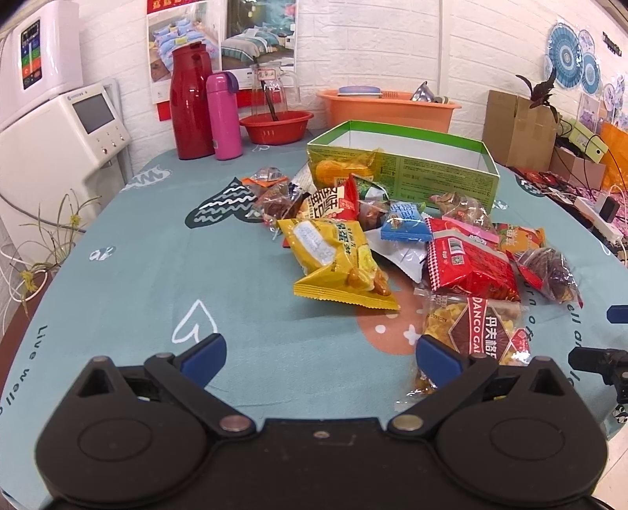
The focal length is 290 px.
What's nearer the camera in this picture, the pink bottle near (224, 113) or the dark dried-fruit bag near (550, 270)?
The nearer one is the dark dried-fruit bag.

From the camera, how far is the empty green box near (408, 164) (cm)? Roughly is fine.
It's 35 cm away.

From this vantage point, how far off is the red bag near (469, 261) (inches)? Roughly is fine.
Approximately 9 in.

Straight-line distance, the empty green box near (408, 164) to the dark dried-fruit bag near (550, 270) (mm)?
It's about 221 mm.

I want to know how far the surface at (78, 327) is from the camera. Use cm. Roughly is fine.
22 cm, roughly.

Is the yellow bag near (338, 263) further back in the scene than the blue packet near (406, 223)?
no

